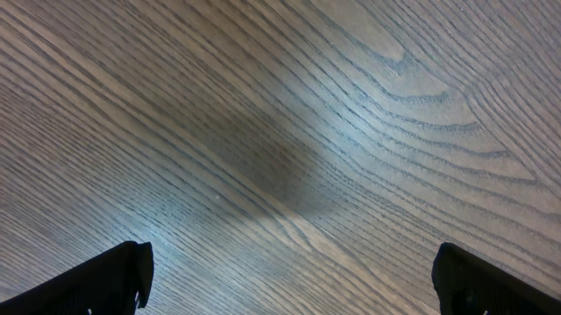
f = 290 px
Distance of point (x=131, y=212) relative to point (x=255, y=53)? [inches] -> 5.1 inches
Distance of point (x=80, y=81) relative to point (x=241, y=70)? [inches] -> 3.7 inches
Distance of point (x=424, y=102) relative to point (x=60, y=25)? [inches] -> 8.7 inches
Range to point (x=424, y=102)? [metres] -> 0.182 metres
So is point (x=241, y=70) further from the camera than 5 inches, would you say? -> Yep
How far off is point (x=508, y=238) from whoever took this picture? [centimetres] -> 20.8 centimetres
